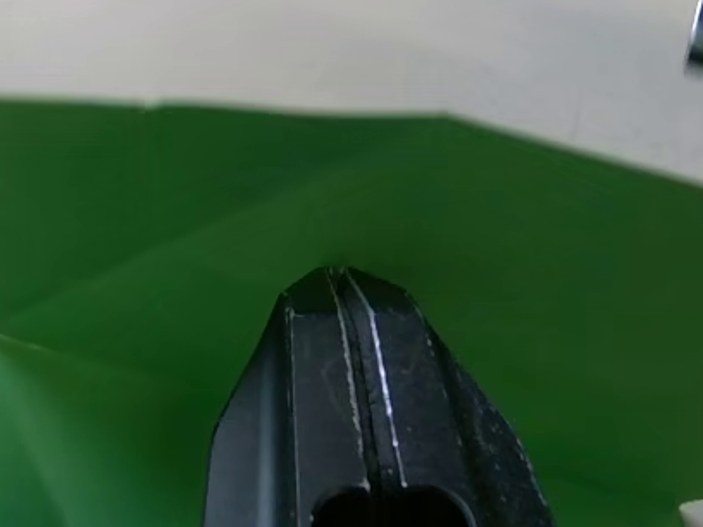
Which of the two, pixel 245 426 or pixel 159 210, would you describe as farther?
pixel 159 210

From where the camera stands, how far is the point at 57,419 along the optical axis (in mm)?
109

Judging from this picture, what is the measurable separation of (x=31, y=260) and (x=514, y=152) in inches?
2.78

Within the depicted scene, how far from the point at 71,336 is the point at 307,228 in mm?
48

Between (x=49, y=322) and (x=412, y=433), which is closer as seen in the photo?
(x=412, y=433)

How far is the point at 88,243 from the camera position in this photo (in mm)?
95

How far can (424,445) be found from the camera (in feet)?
0.207

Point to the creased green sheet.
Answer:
(130,200)

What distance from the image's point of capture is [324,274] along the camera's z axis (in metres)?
0.088

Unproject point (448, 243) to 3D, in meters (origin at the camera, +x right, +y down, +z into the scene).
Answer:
(0.013, -0.003, 0.091)

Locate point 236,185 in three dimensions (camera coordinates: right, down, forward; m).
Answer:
(-0.015, -0.010, 0.089)

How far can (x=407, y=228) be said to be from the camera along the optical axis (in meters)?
0.089

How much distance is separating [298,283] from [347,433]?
0.088ft

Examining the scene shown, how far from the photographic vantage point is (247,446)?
2.48 inches

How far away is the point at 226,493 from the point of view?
60mm

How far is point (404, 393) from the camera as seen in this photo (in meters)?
0.067

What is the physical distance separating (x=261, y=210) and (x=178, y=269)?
16mm

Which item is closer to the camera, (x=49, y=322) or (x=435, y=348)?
(x=435, y=348)
